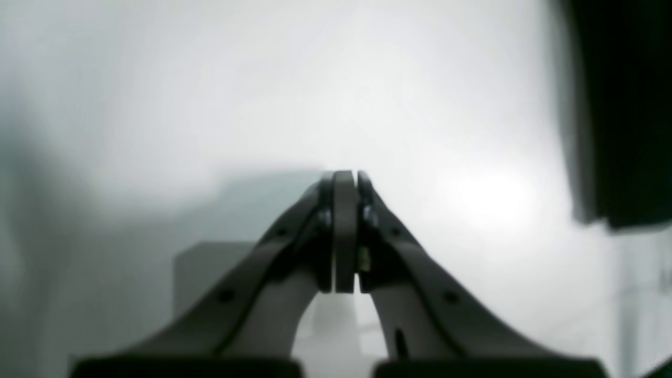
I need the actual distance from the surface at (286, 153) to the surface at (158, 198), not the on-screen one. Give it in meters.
About 0.062 m apart.
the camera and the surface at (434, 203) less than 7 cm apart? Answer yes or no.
no
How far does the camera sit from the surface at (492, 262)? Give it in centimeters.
Close to 14.9 cm.
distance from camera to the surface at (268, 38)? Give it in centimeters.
12.5 cm or so.
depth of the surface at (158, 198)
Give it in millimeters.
The surface at (158, 198) sits about 129 mm away.
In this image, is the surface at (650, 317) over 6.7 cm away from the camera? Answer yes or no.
yes
